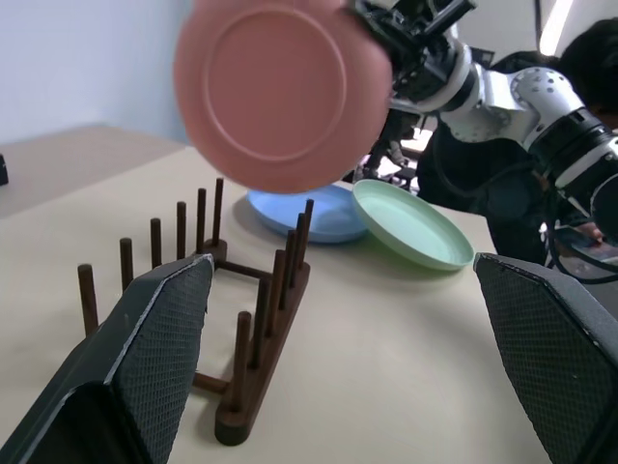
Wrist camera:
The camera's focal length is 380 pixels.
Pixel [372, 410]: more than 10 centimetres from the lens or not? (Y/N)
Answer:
Y
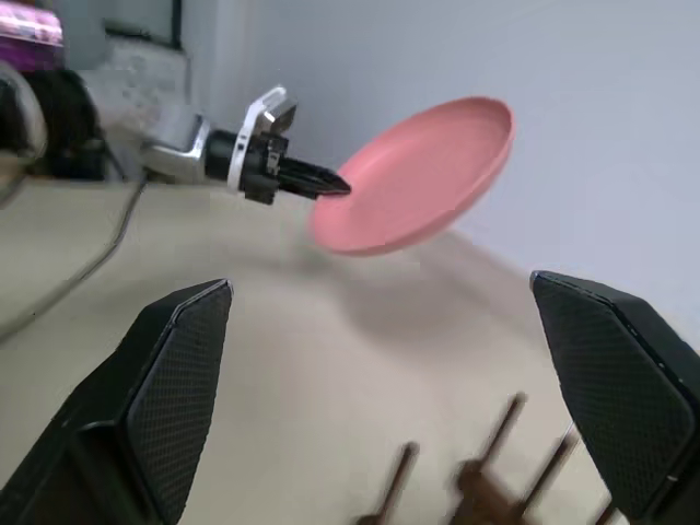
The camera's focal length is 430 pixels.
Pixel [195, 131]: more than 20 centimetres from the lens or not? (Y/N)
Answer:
Y
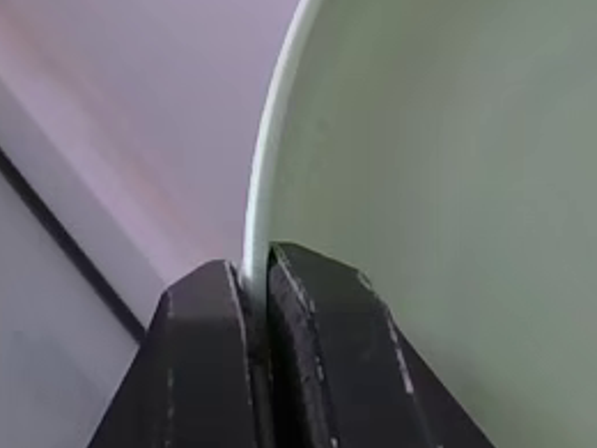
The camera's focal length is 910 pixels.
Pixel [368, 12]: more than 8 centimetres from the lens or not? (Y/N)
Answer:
Y
